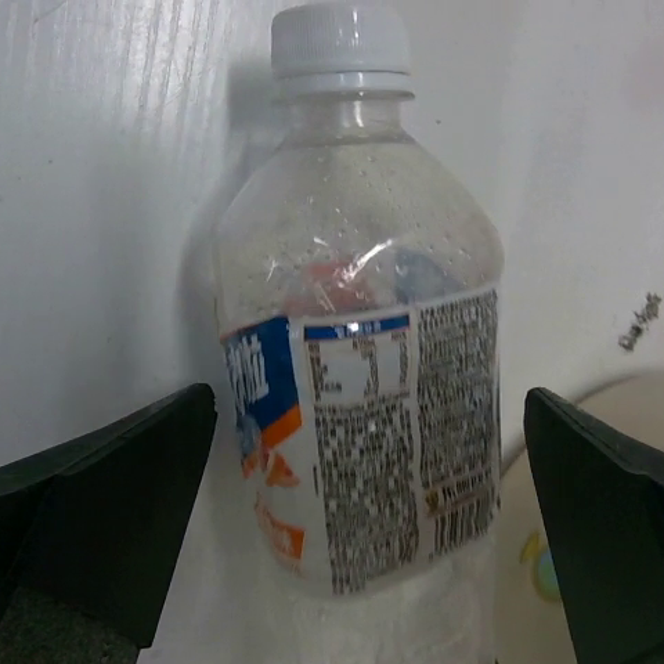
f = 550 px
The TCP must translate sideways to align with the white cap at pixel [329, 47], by 0.6 cm left.
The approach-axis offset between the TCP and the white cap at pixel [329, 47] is 2.9 cm.
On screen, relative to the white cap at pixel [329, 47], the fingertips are lower.
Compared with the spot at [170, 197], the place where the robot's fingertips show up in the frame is lower.
